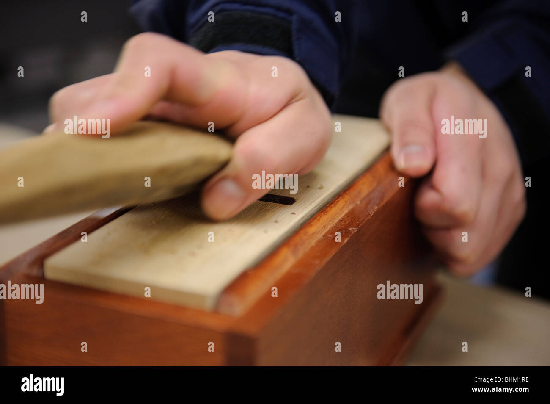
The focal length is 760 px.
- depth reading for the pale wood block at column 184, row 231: 36.1 cm.
